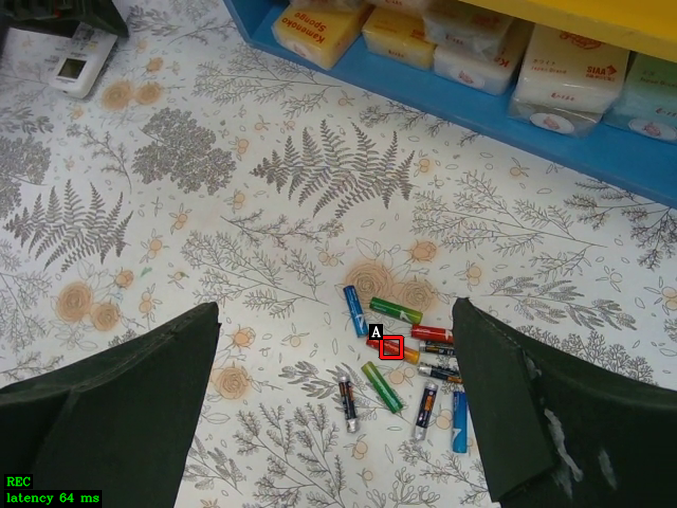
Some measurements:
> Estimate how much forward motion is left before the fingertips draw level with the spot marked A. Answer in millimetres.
roughly 76 millimeters
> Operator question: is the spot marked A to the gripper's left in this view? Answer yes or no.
no
